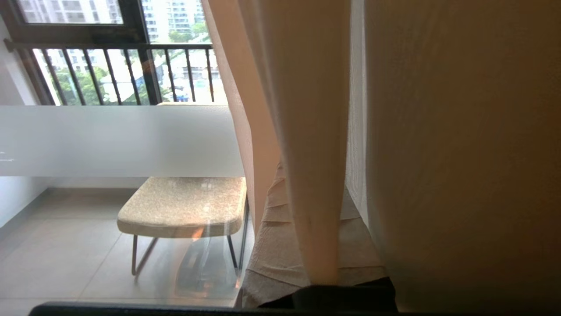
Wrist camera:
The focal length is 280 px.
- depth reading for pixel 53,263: 5 ft.
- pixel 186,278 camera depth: 5 ft.
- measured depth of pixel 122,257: 5 ft.
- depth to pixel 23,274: 5 ft.
